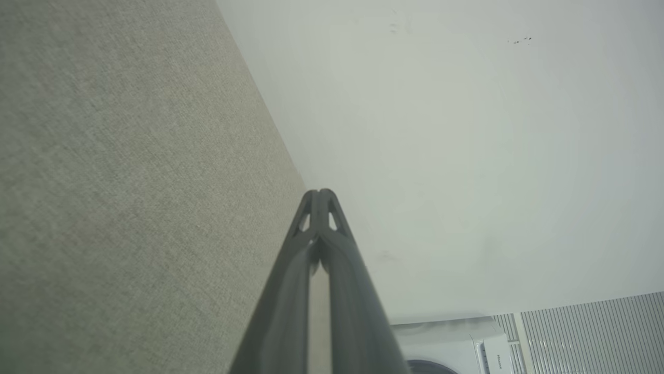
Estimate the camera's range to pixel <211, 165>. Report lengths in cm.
About 16.3 centimeters.
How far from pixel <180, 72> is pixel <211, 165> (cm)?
About 6.2 centimeters.
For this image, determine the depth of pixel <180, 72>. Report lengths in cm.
About 15.9 centimeters.
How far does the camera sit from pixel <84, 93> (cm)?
About 10.5 centimeters.
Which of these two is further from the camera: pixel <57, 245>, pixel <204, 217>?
Pixel <204, 217>.
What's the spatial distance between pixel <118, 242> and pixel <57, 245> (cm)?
About 2.0 centimeters.
